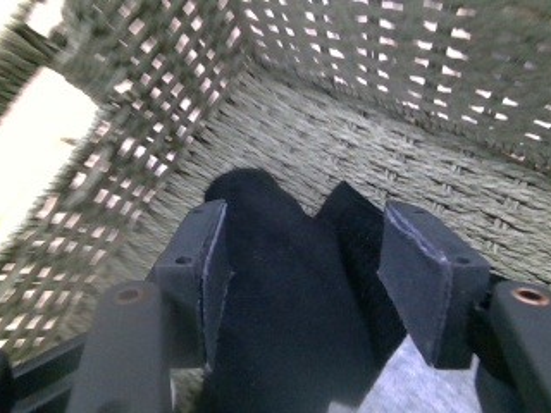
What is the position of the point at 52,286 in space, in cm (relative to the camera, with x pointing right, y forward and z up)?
(-10.7, 17.8, -3.9)

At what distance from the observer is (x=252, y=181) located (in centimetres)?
19.6

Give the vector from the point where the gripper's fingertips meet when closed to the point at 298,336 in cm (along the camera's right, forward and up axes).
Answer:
(0.2, 4.7, -4.9)

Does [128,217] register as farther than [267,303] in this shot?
Yes

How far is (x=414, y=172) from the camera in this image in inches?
7.04

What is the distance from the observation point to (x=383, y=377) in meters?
0.146

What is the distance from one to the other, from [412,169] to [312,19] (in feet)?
0.276

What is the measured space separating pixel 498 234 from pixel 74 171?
0.183 metres

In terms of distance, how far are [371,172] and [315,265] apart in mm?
55

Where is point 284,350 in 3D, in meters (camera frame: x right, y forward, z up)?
(0.004, 0.159, -0.061)

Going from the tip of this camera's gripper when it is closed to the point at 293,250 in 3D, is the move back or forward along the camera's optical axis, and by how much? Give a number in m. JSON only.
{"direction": "forward", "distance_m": 0.059}

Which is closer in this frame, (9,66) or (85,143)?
(9,66)

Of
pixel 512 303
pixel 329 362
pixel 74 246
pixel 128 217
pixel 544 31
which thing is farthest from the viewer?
pixel 128 217

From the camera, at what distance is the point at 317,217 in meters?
0.183

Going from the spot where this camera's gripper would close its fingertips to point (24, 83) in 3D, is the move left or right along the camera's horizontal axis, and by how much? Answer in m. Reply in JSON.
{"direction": "left", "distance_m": 0.093}

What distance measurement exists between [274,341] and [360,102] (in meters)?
0.128

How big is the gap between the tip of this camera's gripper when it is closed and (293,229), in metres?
0.064

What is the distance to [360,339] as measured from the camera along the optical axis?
0.152 meters

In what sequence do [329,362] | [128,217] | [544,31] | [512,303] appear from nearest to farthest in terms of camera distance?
1. [512,303]
2. [544,31]
3. [329,362]
4. [128,217]

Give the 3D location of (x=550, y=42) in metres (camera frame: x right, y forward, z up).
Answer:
(0.087, 0.118, 0.052)

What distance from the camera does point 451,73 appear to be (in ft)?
0.502

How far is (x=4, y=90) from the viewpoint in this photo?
0.398 feet

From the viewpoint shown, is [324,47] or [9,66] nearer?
[9,66]

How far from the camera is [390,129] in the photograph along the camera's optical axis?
18.9 cm

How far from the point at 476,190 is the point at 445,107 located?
4.0cm

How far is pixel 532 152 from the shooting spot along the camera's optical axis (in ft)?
0.536

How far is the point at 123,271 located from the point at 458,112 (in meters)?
0.186
